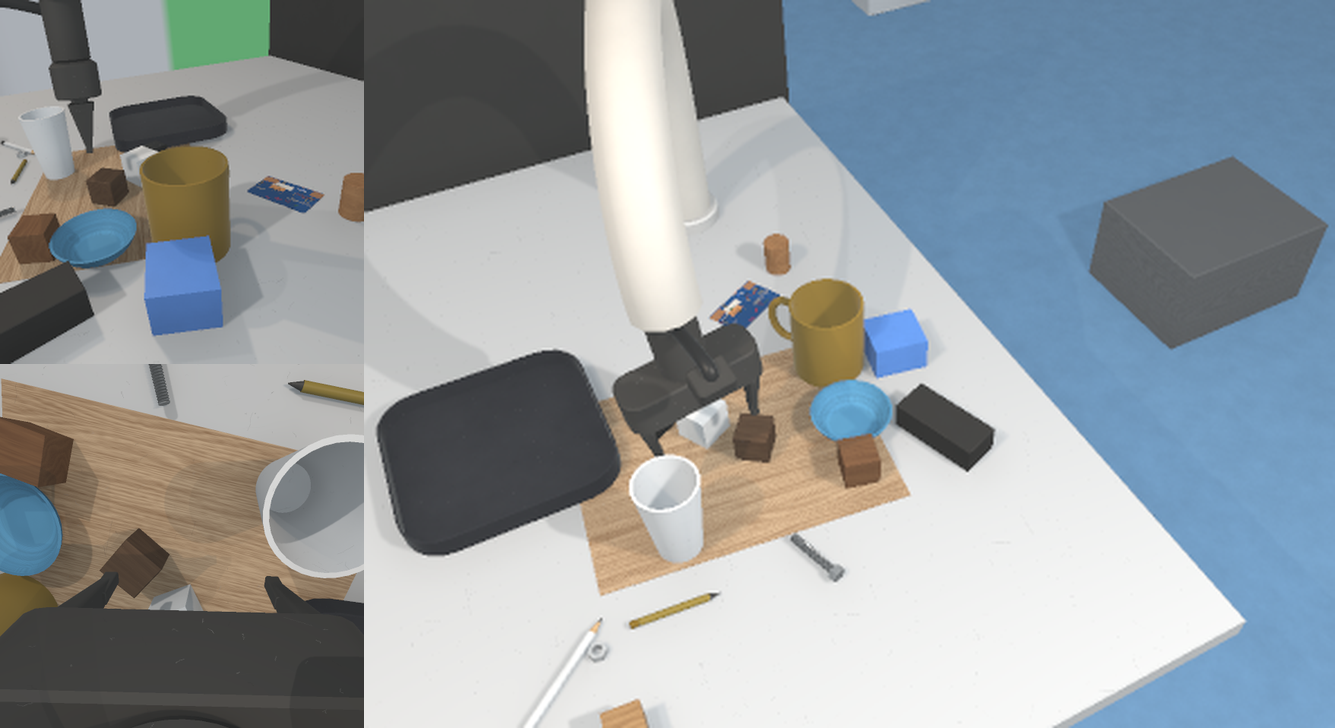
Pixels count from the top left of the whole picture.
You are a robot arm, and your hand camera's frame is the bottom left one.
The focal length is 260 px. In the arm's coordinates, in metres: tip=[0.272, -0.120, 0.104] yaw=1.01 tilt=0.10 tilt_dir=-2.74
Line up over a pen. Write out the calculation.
Pen: at (353, 396)
Going straight down, the gripper lands at: (199, 546)
Error right in the image: about 0.111 m
Error up in the image: about 0.125 m
Image right, in the arm's axes = (cos(yaw), sin(yaw)) = (cos(1.01), sin(1.01)) = (0.532, 0.847)
Image up, in the arm's axes = (-sin(yaw), cos(yaw)) = (-0.847, 0.532)
Move = error right * image right + error up * image up = 0.111 * (0.532, 0.847) + 0.125 * (-0.847, 0.532) = (-0.047, 0.161) m
New position = tip + move = (0.272, -0.120) + (-0.047, 0.161) = (0.225, 0.041) m
Length of the move = sqrt((-0.047)^2 + 0.161^2) = 0.168 m
Lined up already (within 0.02 m)? 0.168 >= 0.02, so no
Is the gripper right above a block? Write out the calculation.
Block: at (28, 452)
Going straight down, the gripper lands at: (199, 546)
Error right in the image: about -0.125 m
Error up in the image: about 0.079 m
Image right, in the arm's axes = (cos(yaw), sin(yaw)) = (cos(1.01), sin(1.01)) = (0.532, 0.847)
Image up, in the arm's axes = (-sin(yaw), cos(yaw)) = (-0.847, 0.532)
Move = error right * image right + error up * image up = -0.125 * (0.532, 0.847) + 0.079 * (-0.847, 0.532) = (-0.133, -0.064) m
New position = tip + move = (0.272, -0.120) + (-0.133, -0.064) = (0.139, -0.184) m
Length of the move = sqrt((-0.133)^2 + (-0.064)^2) = 0.148 m
Lined up (within 0.02 m)? 0.148 >= 0.02, so no
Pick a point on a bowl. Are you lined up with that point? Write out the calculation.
Bowl: at (9, 523)
Going straight down, the gripper lands at: (199, 546)
Error right in the image: about -0.186 m
Error up in the image: about 0.013 m
Image right, in the arm's axes = (cos(yaw), sin(yaw)) = (cos(1.01), sin(1.01)) = (0.532, 0.847)
Image up, in the arm's axes = (-sin(yaw), cos(yaw)) = (-0.847, 0.532)
Move = error right * image right + error up * image up = -0.186 * (0.532, 0.847) + 0.013 * (-0.847, 0.532) = (-0.110, -0.151) m
New position = tip + move = (0.272, -0.120) + (-0.110, -0.151) = (0.162, -0.271) m
Length of the move = sqrt((-0.110)^2 + (-0.151)^2) = 0.187 m
Lined up (within 0.02 m)? 0.187 >= 0.02, so no
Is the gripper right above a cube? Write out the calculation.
Cube: at (137, 562)
Going straight down, the gripper lands at: (199, 546)
Error right in the image: about -0.049 m
Error up in the image: about -0.005 m
Image right, in the arm's axes = (cos(yaw), sin(yaw)) = (cos(1.01), sin(1.01)) = (0.532, 0.847)
Image up, in the arm's axes = (-sin(yaw), cos(yaw)) = (-0.847, 0.532)
Move = error right * image right + error up * image up = -0.049 * (0.532, 0.847) + (-0.005) * (-0.847, 0.532) = (-0.022, -0.044) m
New position = tip + move = (0.272, -0.120) + (-0.022, -0.044) = (0.250, -0.164) m
Length of the move = sqrt((-0.022)^2 + (-0.044)^2) = 0.049 m
Lined up (within 0.02 m)? 0.049 >= 0.02, so no
